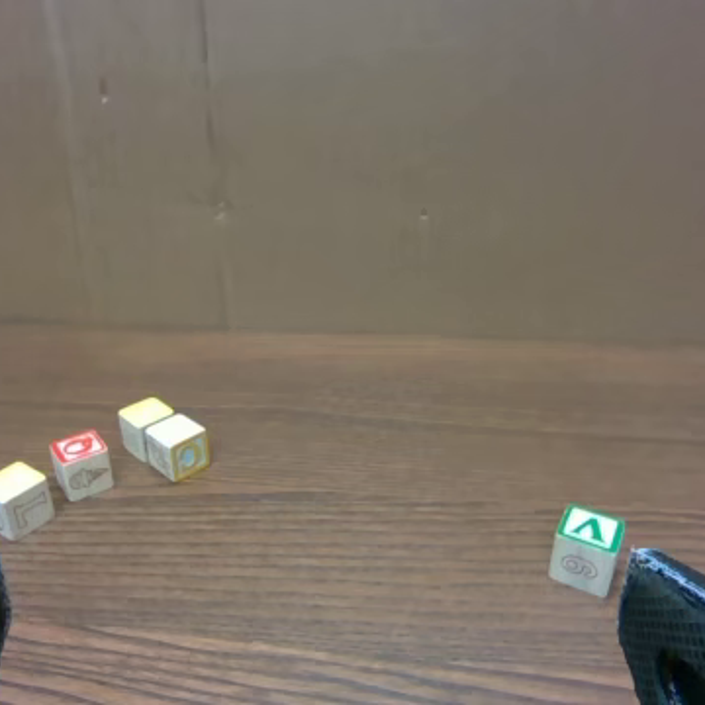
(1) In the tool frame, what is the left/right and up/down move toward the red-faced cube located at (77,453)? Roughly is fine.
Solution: left by 6 inches, down by 6 inches
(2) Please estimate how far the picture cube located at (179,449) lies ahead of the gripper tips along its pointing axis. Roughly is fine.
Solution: 11 inches
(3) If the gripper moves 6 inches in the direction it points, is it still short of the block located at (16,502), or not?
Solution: yes
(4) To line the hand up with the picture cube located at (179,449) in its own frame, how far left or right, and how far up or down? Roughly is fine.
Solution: left by 3 inches, down by 6 inches
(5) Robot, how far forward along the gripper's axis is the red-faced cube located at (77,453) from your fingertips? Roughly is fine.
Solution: 11 inches
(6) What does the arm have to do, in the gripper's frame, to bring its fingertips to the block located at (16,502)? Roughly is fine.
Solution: left by 7 inches, down by 6 inches, forward by 9 inches
